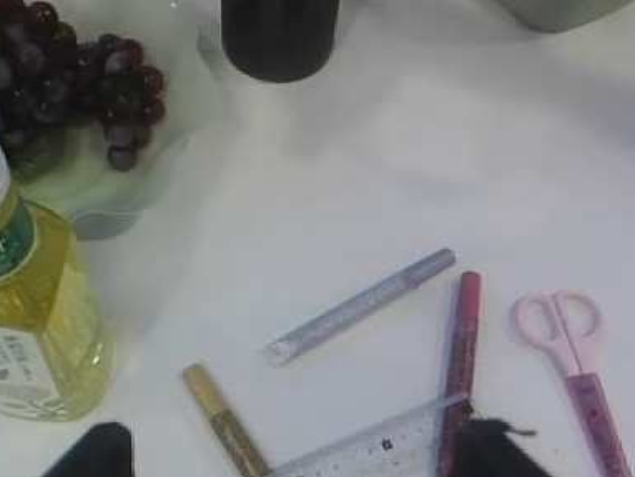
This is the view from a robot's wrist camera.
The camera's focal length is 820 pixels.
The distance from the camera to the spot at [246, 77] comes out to 57 centimetres.
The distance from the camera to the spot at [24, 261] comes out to 32 centimetres.
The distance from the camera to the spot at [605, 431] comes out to 46 centimetres.
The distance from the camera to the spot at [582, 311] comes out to 50 centimetres.
